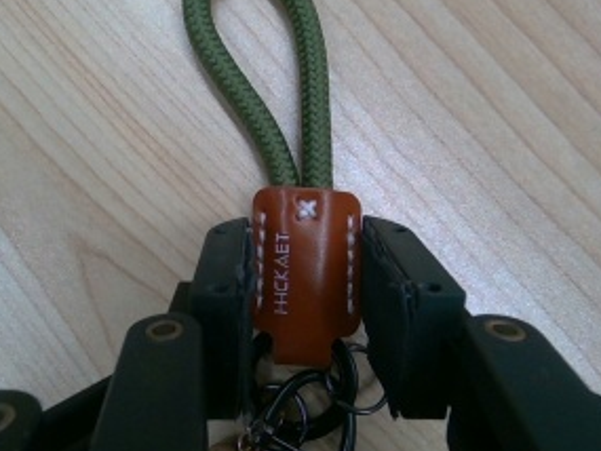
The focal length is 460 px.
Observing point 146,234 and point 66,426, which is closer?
point 66,426

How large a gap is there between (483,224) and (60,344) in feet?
0.355

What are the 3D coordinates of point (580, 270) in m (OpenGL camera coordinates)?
(0.069, -0.011, -0.119)

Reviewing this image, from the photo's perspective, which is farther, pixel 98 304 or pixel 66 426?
pixel 98 304

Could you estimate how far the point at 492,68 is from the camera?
0.121m

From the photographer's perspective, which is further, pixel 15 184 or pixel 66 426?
pixel 15 184

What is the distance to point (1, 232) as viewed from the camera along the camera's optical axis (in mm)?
107

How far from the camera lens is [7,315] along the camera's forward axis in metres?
0.106

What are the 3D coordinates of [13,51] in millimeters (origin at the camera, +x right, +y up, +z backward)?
(-73, 44, -111)

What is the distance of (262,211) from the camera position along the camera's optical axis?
0.088 metres

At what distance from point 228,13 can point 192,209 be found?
51 mm

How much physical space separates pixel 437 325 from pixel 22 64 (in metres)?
0.114

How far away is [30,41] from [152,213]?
0.055 metres

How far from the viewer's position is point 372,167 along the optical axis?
116 millimetres

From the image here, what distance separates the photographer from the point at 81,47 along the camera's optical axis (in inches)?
4.42

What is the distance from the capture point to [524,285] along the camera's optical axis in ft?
0.384

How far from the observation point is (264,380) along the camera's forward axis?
101mm

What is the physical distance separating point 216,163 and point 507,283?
7.8 cm

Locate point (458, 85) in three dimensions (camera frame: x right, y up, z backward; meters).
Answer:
(0.040, 0.036, -0.120)

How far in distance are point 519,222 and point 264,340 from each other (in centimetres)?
7.2

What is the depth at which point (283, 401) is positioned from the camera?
0.101 meters
